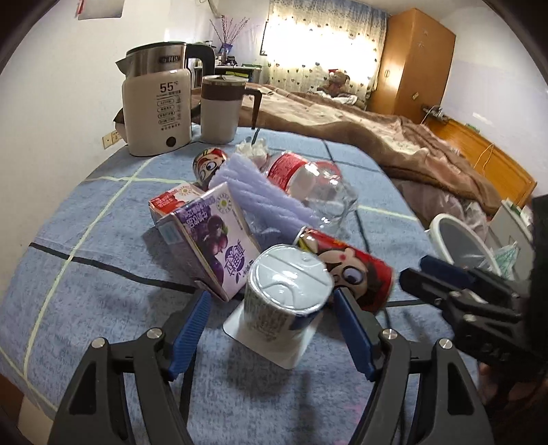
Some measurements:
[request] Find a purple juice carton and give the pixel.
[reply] (212,240)
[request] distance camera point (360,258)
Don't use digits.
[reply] six inches
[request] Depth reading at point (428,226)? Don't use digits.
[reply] twenty-eight inches
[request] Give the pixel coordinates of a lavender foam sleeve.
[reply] (260,192)
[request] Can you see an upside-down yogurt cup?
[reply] yes
